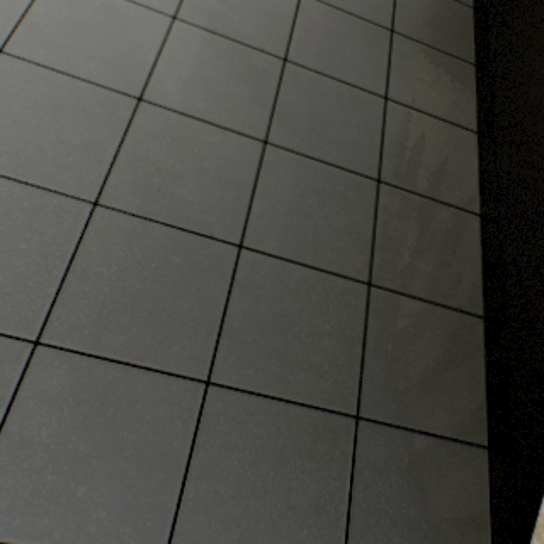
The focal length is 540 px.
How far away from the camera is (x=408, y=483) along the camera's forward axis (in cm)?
173

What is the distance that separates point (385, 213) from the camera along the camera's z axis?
2.19 metres

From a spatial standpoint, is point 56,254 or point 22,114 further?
point 22,114

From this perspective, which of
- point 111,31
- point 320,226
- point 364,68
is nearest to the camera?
point 320,226

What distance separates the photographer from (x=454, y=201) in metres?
2.33

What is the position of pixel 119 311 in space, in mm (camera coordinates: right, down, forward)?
(-460, 120, 1729)

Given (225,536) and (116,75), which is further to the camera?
(116,75)

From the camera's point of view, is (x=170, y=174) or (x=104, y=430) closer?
(x=104, y=430)

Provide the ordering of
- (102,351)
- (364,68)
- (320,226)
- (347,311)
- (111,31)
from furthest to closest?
(364,68), (111,31), (320,226), (347,311), (102,351)

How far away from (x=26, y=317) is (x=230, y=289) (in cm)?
61

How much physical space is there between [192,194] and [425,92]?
135cm

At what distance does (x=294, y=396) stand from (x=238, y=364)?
0.21 meters

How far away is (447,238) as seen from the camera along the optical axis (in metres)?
2.22

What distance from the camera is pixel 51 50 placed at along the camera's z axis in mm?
2097

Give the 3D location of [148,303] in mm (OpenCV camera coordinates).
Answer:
(-381, 96, 1765)

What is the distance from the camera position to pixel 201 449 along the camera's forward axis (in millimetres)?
1614

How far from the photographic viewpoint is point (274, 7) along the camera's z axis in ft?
8.40

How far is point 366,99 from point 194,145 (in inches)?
34.5

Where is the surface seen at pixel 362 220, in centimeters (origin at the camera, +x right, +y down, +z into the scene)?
(37, -21, 214)

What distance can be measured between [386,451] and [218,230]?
3.08 feet

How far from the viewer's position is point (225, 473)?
160 cm

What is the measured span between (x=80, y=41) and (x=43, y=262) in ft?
3.15

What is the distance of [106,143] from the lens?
1.98m
